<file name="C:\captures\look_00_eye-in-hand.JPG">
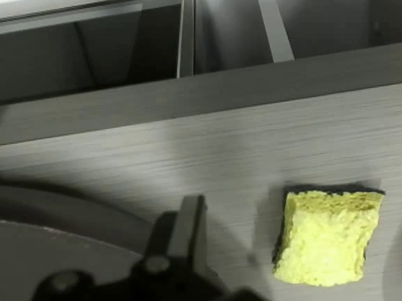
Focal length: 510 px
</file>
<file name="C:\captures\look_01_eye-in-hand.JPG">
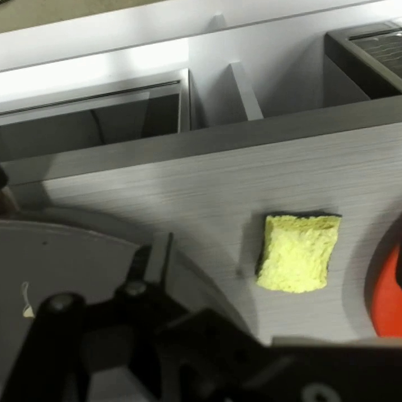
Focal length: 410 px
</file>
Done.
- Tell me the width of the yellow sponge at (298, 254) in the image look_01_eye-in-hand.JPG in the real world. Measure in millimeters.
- 51 millimetres
